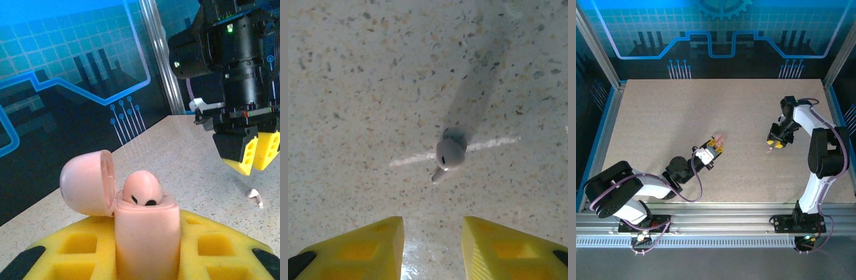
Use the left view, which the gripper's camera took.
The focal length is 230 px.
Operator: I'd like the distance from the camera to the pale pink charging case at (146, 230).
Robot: 6.0 centimetres
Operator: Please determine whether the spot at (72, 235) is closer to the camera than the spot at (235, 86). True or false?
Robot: true
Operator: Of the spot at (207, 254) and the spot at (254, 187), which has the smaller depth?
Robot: the spot at (207, 254)
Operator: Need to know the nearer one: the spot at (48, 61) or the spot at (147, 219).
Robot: the spot at (147, 219)
